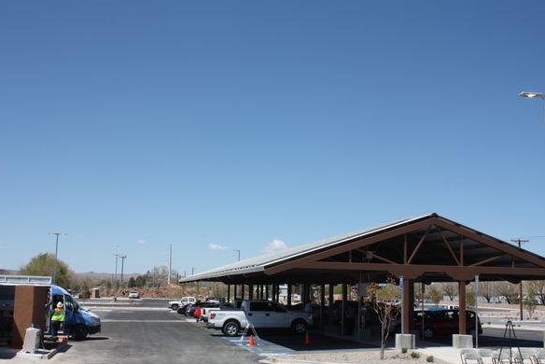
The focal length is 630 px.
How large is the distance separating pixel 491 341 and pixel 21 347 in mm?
21979

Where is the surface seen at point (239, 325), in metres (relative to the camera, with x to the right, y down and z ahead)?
(-1.64, 7.08, 31.25)

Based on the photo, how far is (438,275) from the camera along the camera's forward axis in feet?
110

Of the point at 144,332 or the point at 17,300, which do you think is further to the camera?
the point at 144,332

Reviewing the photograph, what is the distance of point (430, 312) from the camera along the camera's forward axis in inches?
1326

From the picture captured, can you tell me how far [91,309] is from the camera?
63.7 metres

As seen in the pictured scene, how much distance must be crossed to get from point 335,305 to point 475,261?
1134 cm

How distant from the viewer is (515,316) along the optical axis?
6771 centimetres

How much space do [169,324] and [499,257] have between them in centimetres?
2320

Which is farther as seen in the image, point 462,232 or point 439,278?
point 439,278

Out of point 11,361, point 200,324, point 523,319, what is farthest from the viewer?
point 523,319

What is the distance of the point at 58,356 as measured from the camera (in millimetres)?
21682

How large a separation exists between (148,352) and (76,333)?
594 centimetres

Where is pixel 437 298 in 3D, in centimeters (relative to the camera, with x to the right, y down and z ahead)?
(1275, 900, 4895)

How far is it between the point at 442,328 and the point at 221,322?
11.6 meters

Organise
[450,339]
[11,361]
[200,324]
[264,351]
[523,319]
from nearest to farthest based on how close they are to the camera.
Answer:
[11,361]
[264,351]
[450,339]
[200,324]
[523,319]

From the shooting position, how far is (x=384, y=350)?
24368 millimetres

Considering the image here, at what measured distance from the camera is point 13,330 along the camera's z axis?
22.7 m

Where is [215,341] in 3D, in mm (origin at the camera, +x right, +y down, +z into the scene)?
(-2591, 7184, 28550)

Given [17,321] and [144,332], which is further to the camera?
[144,332]

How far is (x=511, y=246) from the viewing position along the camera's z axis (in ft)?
84.3

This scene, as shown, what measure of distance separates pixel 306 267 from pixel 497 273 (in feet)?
29.9

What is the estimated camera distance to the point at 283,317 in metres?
32.4
